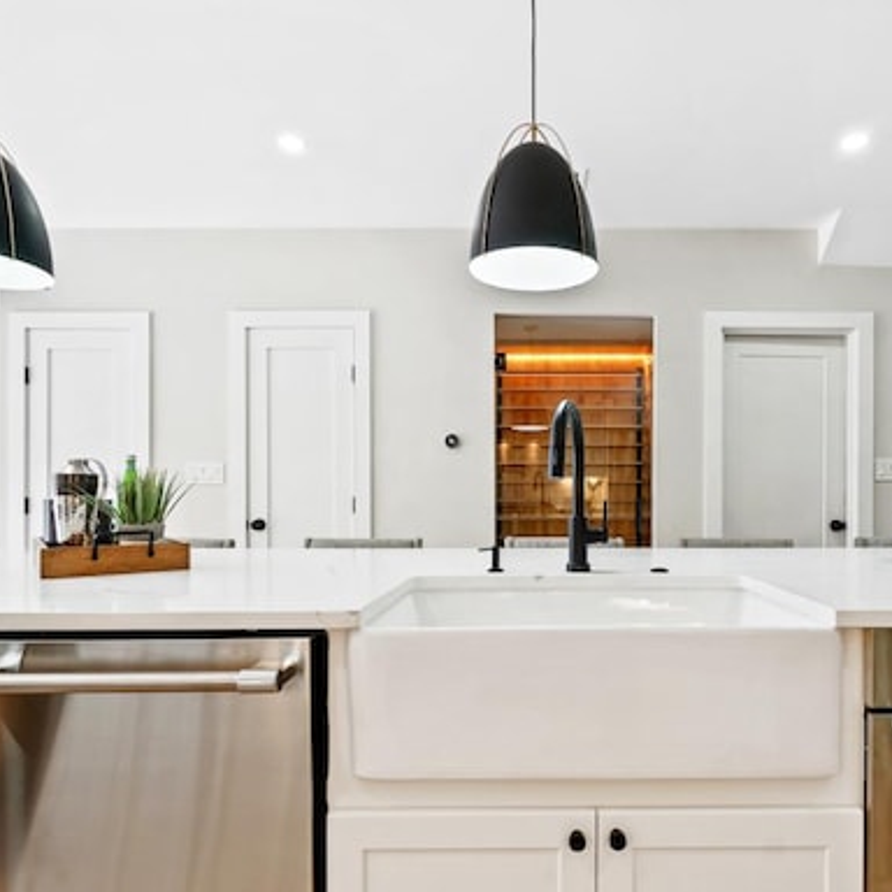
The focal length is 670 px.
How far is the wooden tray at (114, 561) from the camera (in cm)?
141.2
